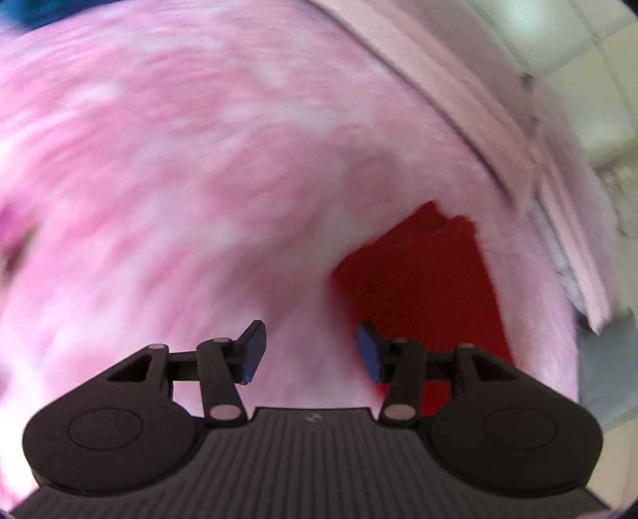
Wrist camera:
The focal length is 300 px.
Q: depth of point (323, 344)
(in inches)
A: 7.5 in
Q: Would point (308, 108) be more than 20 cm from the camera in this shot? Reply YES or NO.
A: YES
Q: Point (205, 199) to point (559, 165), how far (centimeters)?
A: 68.5 cm
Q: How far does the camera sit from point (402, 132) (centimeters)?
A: 33.9 cm
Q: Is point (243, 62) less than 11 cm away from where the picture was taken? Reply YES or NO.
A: NO
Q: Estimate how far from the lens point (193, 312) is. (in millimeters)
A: 147 mm
